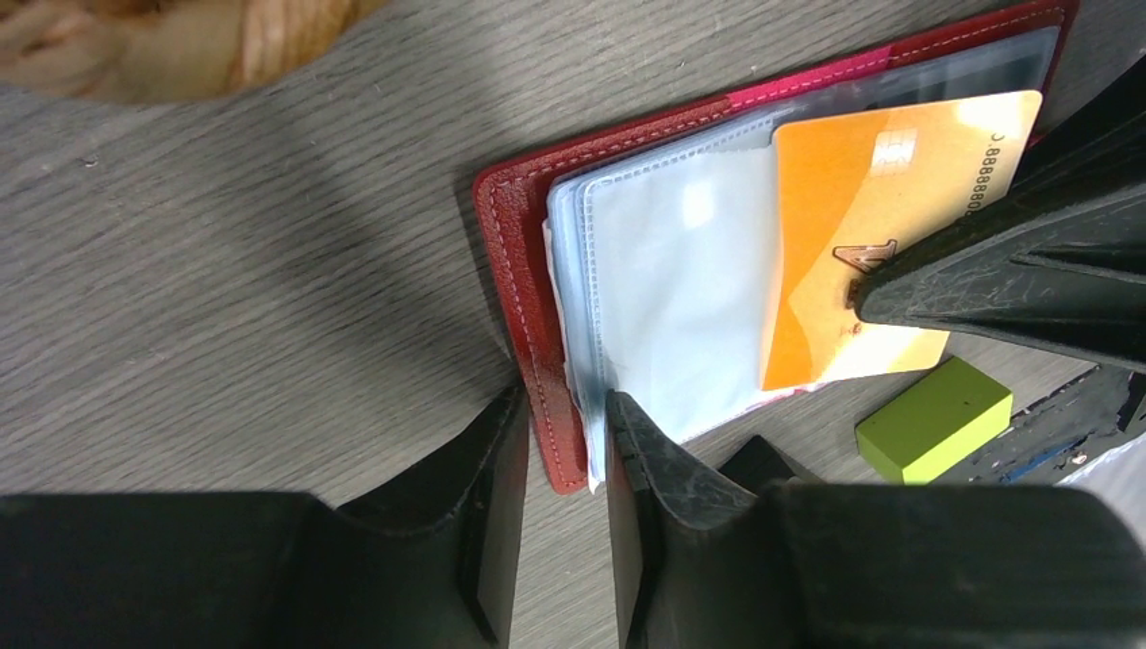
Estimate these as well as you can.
Q1. Could you tell me how long the green block is in the real world, in cm? Reply in plain English.
A1. Around 5.4 cm long.

Q2. Check whether the width of the green block is under 2 cm.
A2. no

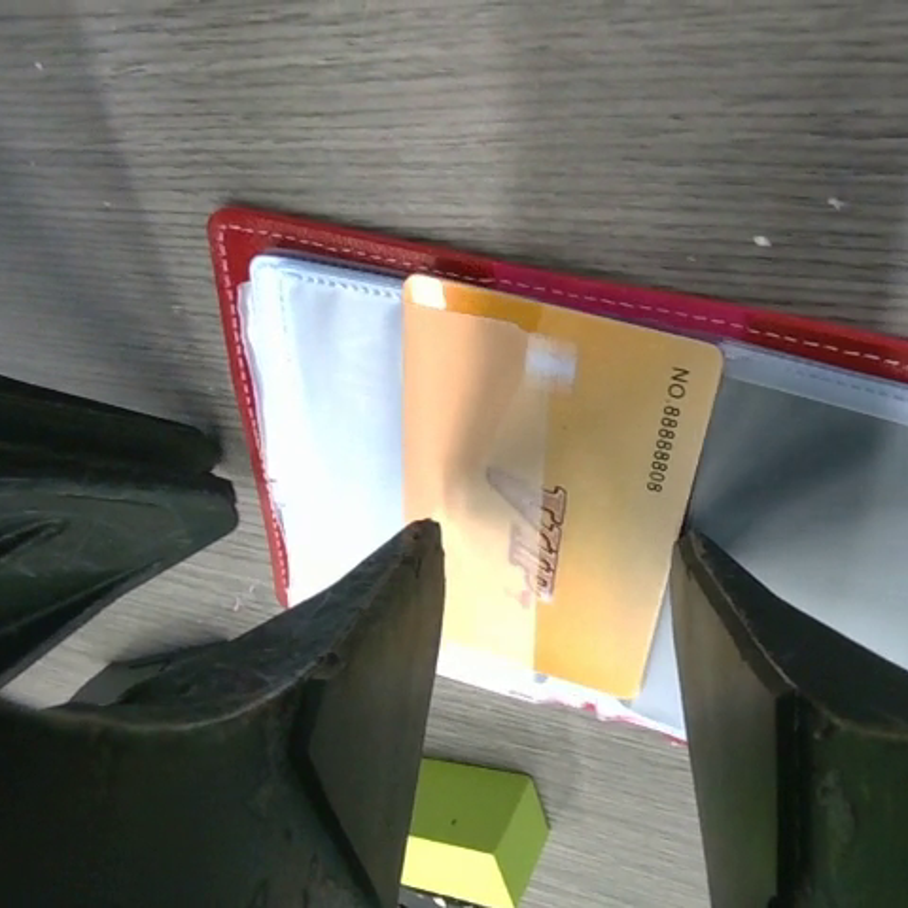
Q3. Check whether the width of the tan-orange credit card @ (558, 396) is under 10 cm.
A3. yes

